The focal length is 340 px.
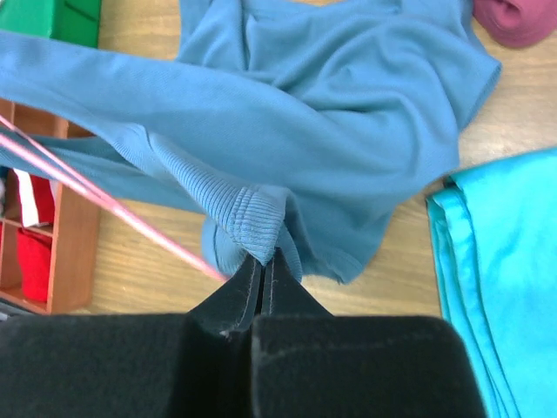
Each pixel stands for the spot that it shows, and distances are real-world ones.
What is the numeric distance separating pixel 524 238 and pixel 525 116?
87 millimetres

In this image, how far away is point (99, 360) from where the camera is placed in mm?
32

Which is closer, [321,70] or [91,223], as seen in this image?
[321,70]

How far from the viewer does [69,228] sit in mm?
357

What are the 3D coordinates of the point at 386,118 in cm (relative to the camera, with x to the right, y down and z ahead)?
(7.3, -6.3, 23.5)

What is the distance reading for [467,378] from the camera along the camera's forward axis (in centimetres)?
3.1

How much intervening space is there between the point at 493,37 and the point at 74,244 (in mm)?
425

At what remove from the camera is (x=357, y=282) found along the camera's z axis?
0.282 m

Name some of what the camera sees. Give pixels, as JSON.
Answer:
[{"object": "pink hanger wire", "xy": [104, 205]}]

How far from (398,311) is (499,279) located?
79 mm

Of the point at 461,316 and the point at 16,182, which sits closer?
the point at 461,316

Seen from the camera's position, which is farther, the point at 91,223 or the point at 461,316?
the point at 91,223

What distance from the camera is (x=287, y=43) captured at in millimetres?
279

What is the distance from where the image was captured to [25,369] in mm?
31

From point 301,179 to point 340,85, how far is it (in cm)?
7.7

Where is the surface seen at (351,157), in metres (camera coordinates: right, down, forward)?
(0.048, -0.037, 0.233)

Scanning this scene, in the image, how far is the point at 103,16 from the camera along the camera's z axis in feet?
1.237

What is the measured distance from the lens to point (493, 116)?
0.242m
